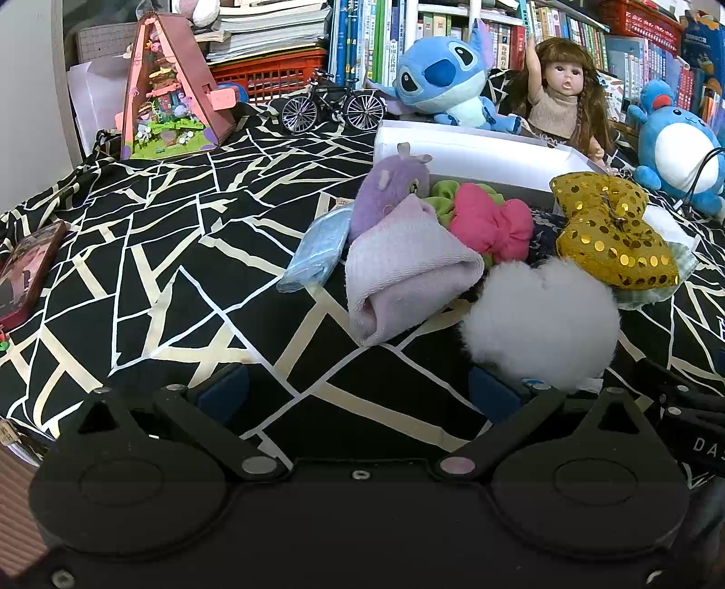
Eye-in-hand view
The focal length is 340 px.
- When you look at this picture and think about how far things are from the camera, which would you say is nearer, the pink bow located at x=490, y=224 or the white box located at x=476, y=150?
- The pink bow.
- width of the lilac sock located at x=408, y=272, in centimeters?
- 6.4 cm.
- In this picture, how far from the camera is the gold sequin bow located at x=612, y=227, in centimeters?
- 15.5 cm.
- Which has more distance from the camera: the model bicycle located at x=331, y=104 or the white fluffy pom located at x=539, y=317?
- The model bicycle.
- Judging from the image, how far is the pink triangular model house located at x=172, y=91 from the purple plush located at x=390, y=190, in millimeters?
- 440 mm.
